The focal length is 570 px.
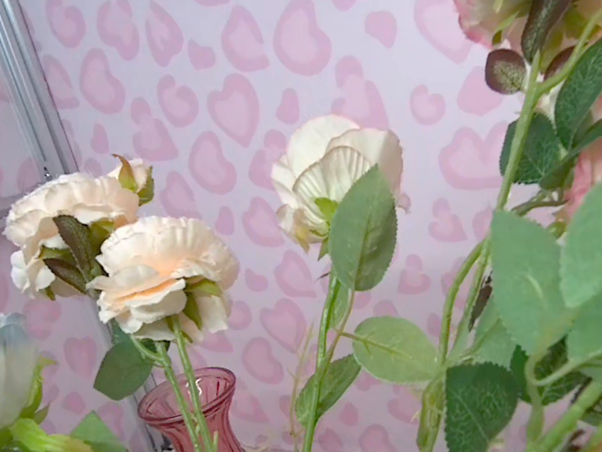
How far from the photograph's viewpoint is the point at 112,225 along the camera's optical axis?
343 millimetres

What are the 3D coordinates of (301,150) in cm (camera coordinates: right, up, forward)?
(0.3, 3.7, 33.1)

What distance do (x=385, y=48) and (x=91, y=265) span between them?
0.406 metres

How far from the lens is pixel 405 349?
284 mm

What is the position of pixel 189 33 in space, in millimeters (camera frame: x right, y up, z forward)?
(-122, 204, 748)

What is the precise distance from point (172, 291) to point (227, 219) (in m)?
0.482

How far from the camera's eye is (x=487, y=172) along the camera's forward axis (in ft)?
1.964

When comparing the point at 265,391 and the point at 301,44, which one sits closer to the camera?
the point at 301,44

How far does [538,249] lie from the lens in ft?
0.490

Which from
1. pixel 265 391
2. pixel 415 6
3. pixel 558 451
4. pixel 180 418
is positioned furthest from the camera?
pixel 265 391

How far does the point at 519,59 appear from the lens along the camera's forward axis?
0.256m

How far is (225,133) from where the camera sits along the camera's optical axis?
760 millimetres

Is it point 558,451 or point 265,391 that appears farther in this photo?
point 265,391

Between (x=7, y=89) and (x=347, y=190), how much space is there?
2.271ft

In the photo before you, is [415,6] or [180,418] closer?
[180,418]

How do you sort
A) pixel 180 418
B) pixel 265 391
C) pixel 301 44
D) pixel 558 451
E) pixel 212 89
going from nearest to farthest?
pixel 558 451 < pixel 180 418 < pixel 301 44 < pixel 212 89 < pixel 265 391

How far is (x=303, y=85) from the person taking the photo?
69.0 cm

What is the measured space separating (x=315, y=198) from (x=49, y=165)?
26.04 inches

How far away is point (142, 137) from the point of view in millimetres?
825

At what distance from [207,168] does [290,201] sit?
463 mm

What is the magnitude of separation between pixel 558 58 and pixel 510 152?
4.0 centimetres

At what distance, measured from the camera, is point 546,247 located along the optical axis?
5.83 inches

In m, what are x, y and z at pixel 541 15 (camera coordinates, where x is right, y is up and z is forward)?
(0.100, 0.080, 0.236)
